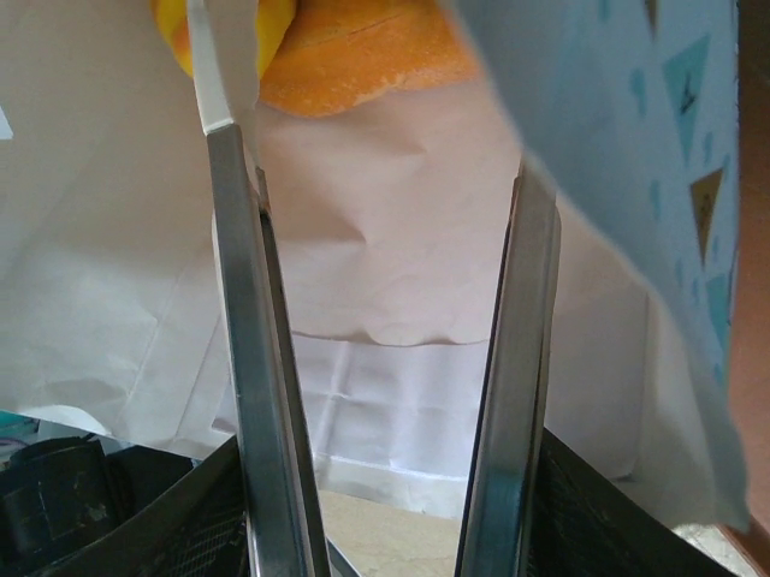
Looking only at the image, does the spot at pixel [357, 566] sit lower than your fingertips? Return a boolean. True.
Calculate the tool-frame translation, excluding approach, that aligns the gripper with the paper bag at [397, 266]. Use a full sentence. The sideways and vertical offset from the gripper's axis to the paper bag at [397, 266] is 3 mm right and 29 mm down.
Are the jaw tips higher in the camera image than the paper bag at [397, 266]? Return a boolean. False.
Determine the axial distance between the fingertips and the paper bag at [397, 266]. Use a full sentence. The forward distance from the fingertips along the tool axis to the paper bag at [397, 266] is 146 mm.
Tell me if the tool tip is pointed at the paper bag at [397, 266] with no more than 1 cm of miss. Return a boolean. false
